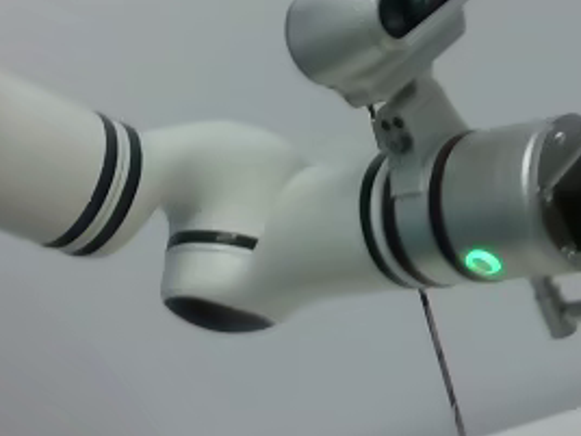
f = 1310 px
Taking depth into account, point (250,402) and point (443,296) are 144 millimetres apart.
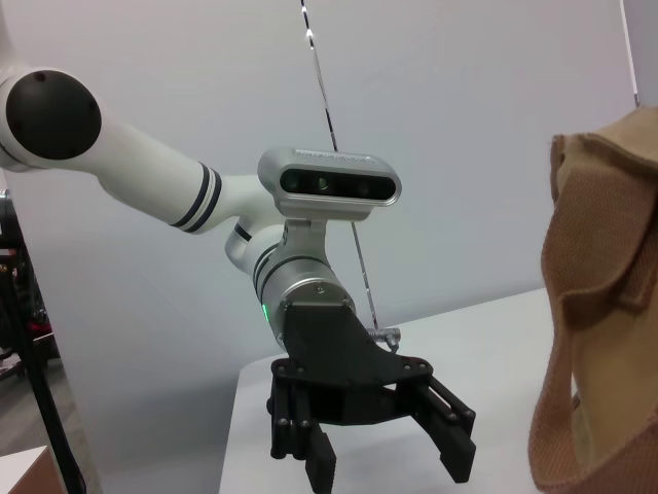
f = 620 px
Taking depth into account, point (93,373) and point (110,286) are 124 millimetres apart.
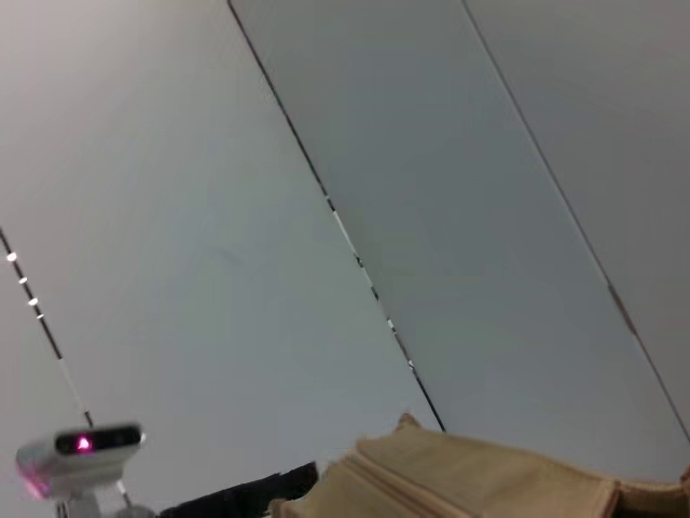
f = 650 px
Taking depth into account, point (564,231) and point (251,295) are 411 millimetres apart.
